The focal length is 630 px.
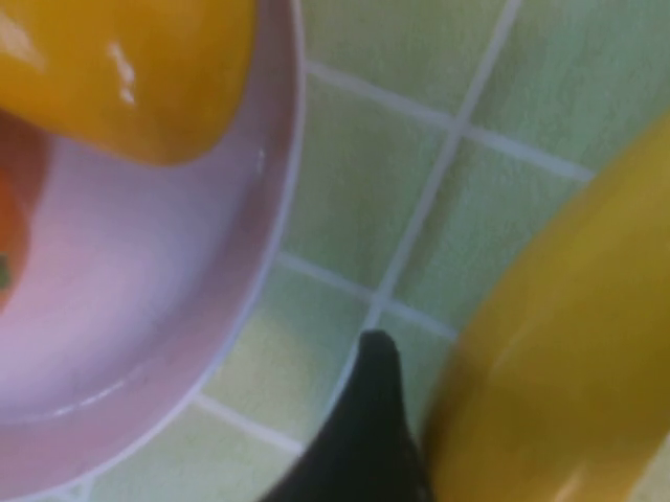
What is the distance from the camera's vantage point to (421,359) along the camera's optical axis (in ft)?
0.502

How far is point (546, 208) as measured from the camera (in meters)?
0.143

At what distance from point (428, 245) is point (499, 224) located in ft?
0.055

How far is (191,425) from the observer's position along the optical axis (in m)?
0.170

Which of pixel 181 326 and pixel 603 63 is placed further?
pixel 181 326

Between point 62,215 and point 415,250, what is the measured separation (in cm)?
9.5

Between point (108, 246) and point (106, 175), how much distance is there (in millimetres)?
19

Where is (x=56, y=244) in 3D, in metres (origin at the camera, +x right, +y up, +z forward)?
(-0.075, 0.006, 0.173)

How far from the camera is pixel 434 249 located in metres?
0.149

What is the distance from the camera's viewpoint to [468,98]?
5.66 inches

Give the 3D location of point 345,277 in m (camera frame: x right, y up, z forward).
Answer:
(0.003, -0.003, 0.153)

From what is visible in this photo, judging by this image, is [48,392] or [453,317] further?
[48,392]

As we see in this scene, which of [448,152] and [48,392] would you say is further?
[48,392]

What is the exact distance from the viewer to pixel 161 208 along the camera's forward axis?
0.164 m

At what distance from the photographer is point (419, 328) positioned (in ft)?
0.500

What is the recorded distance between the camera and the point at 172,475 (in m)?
0.173

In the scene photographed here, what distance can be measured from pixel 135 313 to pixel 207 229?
0.102ft

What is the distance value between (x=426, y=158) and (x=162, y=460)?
106 millimetres

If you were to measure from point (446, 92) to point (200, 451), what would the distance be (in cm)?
11.1

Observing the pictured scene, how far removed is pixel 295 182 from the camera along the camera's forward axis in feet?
0.508

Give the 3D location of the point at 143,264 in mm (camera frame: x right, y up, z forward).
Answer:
(-50, 0, 167)
